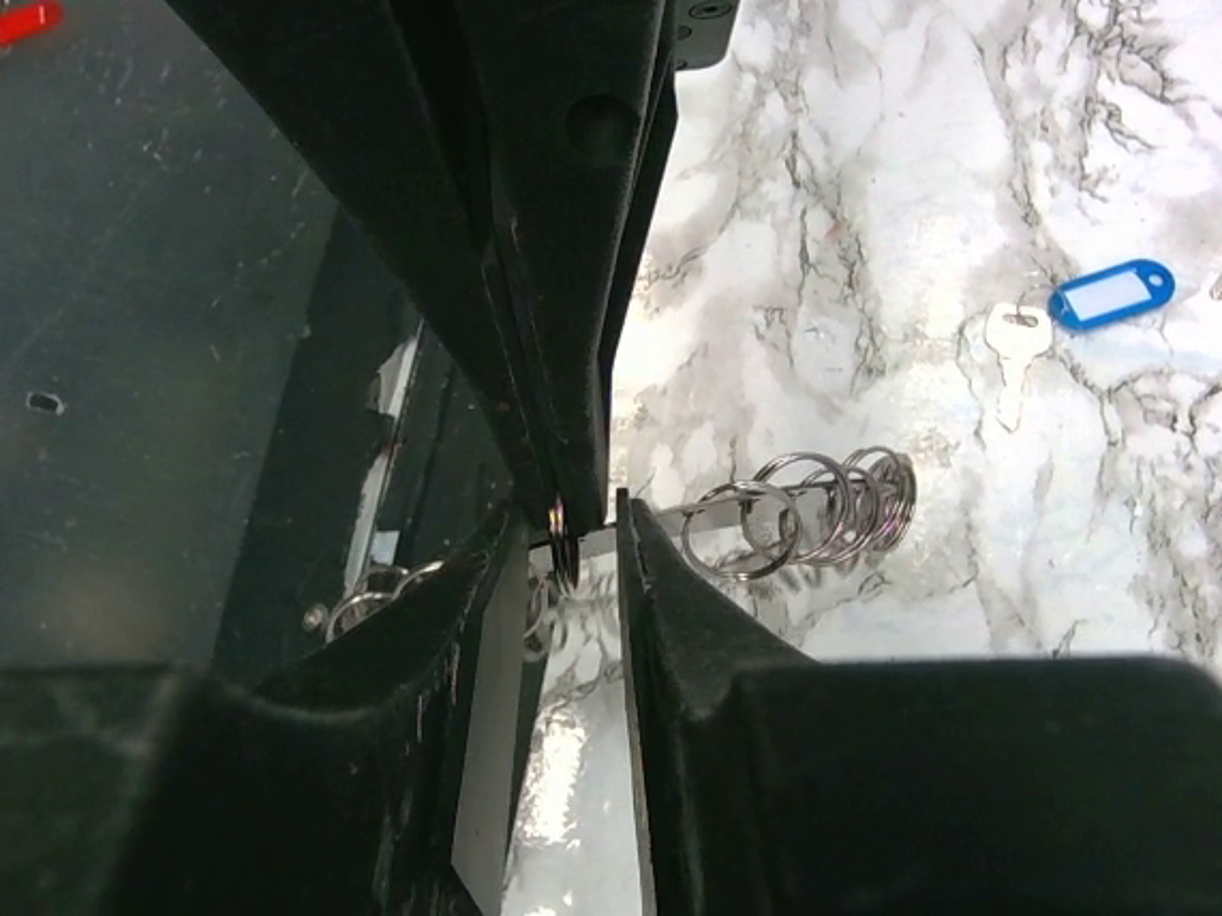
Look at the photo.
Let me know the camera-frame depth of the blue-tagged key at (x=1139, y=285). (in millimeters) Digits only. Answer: 339
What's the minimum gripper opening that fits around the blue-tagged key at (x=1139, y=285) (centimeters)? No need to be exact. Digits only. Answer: 2
